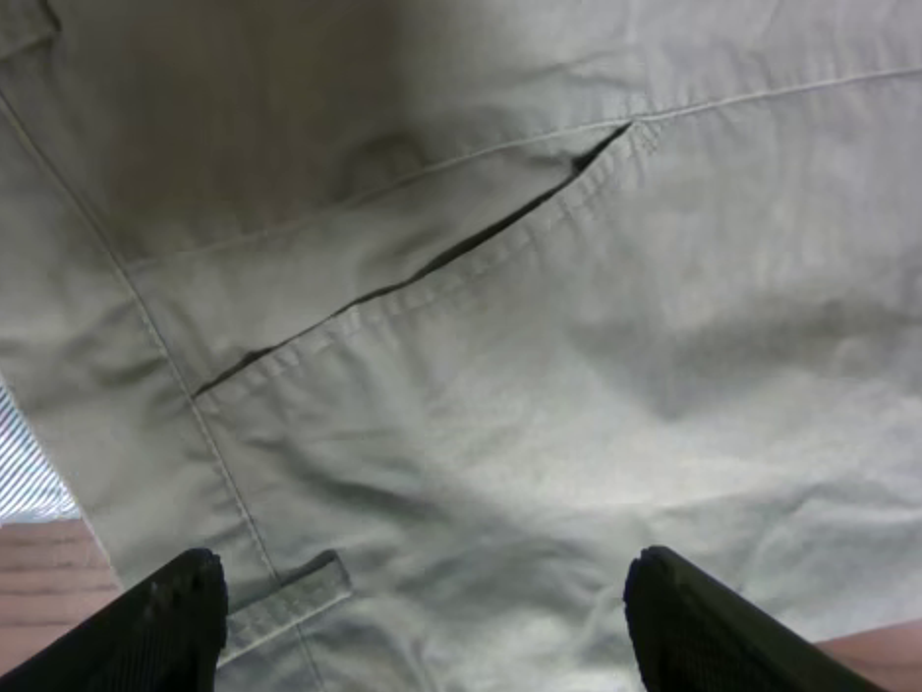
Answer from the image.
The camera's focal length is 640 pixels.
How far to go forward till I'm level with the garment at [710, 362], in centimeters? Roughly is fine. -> Around 13cm forward.
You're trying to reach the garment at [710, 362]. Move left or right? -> Right!
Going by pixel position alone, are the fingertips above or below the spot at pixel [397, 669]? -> In the image, the fingertips are above the spot at pixel [397, 669].
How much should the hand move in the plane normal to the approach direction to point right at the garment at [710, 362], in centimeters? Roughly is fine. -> You'd move 10cm right and 3cm down.
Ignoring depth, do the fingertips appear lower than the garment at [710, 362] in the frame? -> Yes.
